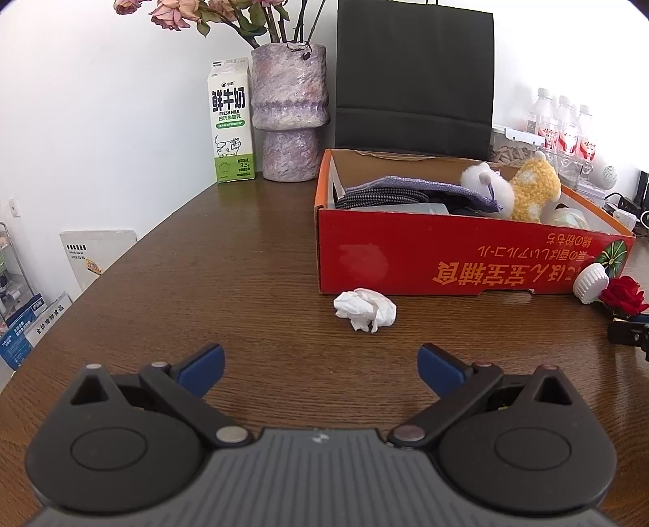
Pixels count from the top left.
<question>What's the z-distance of the milk carton at column 231, row 125 from the camera in centimetres?</question>
<answer>47.2 cm</answer>
<question>What's the z-distance of the black paper bag at column 413, row 77 from the camera in centimetres?</question>
<answer>38.1 cm</answer>
<question>What's the z-distance of the crumpled white tissue at column 364, row 310 from the camera in centimetres?</question>
<answer>18.7 cm</answer>
<question>What's the z-distance of the red cardboard box at column 446, row 263 from the camera in centimetres?</question>
<answer>20.9 cm</answer>
